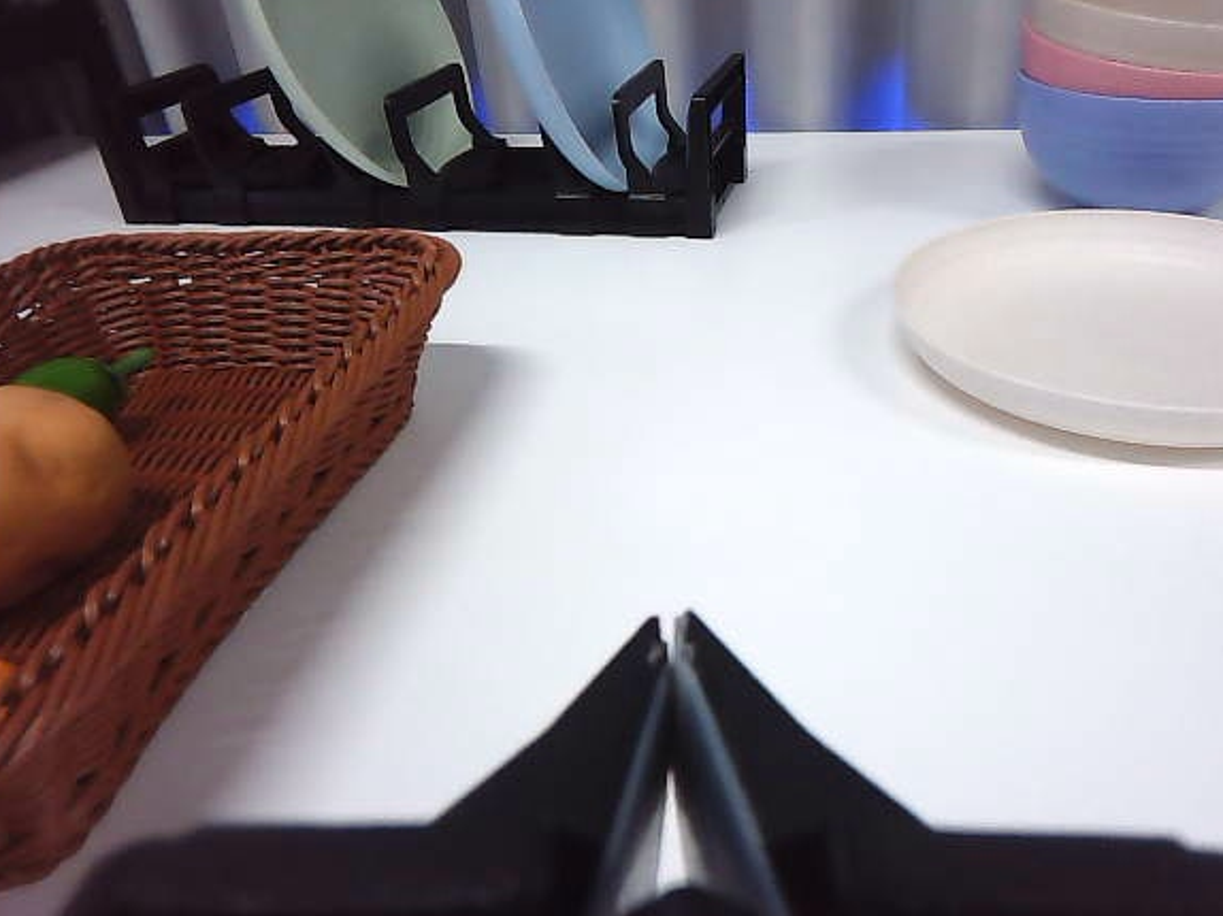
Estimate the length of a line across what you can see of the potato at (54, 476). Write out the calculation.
Actual span ≈ 5.4 cm
Edges: (54, 393), (54, 578)
Apparent span = 578 - 393 = 185 px
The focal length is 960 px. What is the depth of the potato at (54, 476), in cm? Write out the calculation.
Depth = focal length * actual span / apparent span = 960 * 5.4 / 185 = 28.0 cm
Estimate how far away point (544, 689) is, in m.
0.27
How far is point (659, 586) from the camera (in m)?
0.30
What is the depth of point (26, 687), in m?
0.19
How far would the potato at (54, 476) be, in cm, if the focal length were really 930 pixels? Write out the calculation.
Depth = focal length * actual span / apparent span = 930 * 5.4 / 185 = 27.1 cm
